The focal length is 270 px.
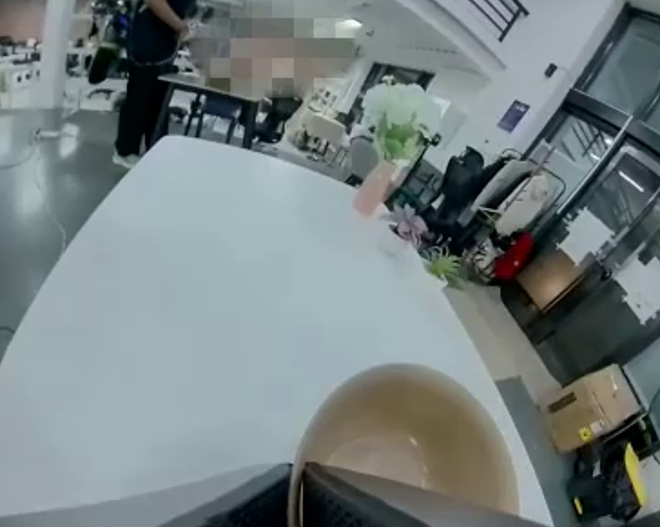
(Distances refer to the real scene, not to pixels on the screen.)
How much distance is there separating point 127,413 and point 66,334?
0.322 feet

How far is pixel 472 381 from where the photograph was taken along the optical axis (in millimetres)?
390

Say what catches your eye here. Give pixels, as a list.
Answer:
- bowl (423, 428)

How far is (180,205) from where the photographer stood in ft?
1.294

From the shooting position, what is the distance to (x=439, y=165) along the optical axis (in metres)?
4.734

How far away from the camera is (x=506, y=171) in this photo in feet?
10.762

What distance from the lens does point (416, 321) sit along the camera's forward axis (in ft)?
1.431

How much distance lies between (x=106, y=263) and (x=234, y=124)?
10.495 ft

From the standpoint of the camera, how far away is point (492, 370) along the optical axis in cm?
210.5

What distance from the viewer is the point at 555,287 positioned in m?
3.002

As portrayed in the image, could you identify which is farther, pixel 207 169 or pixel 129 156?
pixel 129 156

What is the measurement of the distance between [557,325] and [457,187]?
2.057m

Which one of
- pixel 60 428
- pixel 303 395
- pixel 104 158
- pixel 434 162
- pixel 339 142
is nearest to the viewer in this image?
pixel 60 428

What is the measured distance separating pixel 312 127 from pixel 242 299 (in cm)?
630.4

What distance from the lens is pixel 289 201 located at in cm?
56.2

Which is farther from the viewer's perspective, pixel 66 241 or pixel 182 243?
pixel 66 241

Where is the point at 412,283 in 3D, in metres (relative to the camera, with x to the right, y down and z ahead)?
(0.161, 0.035, 0.532)

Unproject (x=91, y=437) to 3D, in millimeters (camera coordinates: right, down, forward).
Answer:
(-172, 116, 128)
